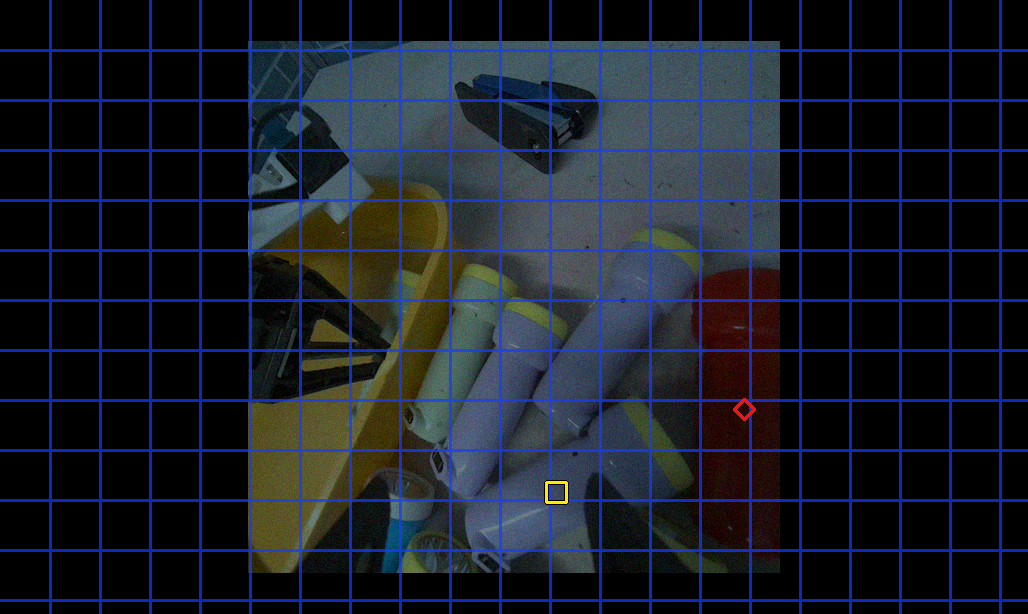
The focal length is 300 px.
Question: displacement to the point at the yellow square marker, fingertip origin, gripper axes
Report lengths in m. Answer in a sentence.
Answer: Using the gripper's own axes, the move from the fingertips to the point at the yellow square marker is 0.041 meters right, 0.062 meters down and 0.042 meters forward.

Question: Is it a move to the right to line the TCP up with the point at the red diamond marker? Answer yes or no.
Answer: Yes.

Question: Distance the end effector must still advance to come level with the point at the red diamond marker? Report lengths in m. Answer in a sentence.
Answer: Along where the gripper points, the separation between its tips and the point at the red diamond marker is 0.047 meters.

